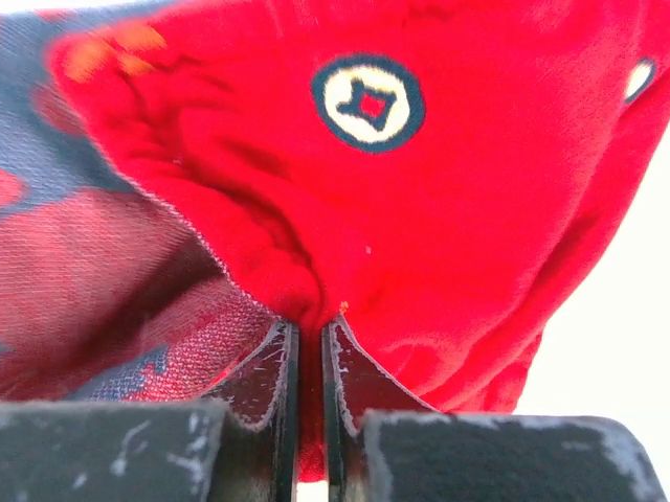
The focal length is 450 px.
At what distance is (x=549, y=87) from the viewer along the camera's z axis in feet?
0.473

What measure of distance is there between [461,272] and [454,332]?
20 millimetres

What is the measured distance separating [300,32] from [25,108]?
0.296ft

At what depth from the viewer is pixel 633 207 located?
0.717 ft

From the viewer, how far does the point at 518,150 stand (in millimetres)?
150

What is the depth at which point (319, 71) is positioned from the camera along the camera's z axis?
0.481 feet

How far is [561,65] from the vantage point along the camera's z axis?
0.143 m

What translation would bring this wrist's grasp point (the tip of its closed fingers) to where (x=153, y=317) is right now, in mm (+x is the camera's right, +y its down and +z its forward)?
(-56, 1, 5)

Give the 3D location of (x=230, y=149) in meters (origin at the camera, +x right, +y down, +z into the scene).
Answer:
(-0.034, -0.033, 0.146)

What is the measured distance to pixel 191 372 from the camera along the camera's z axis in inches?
5.16

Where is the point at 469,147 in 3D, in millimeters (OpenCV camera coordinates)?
(44, -34, 151)

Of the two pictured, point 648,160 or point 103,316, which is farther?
point 648,160

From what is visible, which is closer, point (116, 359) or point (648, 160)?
point (116, 359)

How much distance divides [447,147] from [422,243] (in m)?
0.033

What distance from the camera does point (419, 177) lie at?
0.153 meters

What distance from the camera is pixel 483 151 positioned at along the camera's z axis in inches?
5.92

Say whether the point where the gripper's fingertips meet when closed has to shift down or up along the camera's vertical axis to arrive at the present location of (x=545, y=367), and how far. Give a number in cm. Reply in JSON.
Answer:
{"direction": "down", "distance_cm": 4.0}

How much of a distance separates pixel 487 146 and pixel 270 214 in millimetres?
75

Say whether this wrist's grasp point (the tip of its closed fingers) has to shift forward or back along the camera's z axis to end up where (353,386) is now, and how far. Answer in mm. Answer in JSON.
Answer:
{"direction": "back", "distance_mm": 65}

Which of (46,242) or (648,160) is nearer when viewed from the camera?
(46,242)

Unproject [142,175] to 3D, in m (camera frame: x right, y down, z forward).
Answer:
(-0.060, -0.024, 0.140)

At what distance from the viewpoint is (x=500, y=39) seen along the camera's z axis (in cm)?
14.3

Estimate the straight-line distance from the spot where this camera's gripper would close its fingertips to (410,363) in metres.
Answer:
0.037
